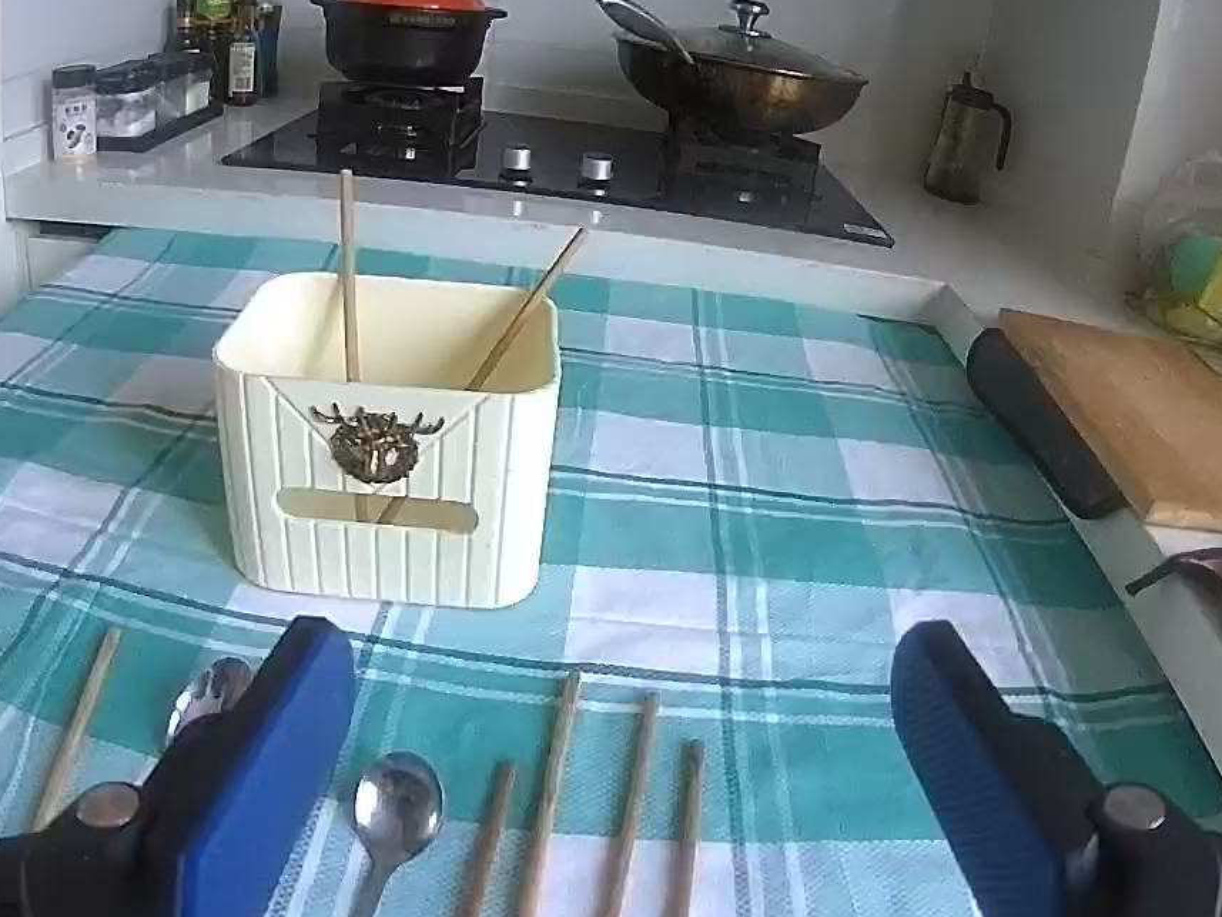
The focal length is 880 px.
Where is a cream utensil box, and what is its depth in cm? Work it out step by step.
Location: (391, 485)
Opposite edges: (219, 425), (551, 451)
Span in pixels = √((551 - 219)² + (451 - 425)²) = 333 px
Actual span ≈ 15.7 cm
Depth = focal length × actual span / span in pixels = 880 × 15.7 / 333 = 41.5 cm
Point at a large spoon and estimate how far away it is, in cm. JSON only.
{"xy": [399, 795], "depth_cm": 30.6}
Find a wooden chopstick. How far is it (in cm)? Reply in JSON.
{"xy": [502, 782], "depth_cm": 33.8}
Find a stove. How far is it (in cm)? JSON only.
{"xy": [438, 137], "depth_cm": 102.8}
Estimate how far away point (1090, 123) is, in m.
0.949
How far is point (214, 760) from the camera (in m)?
0.082
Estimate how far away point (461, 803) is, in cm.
32.8
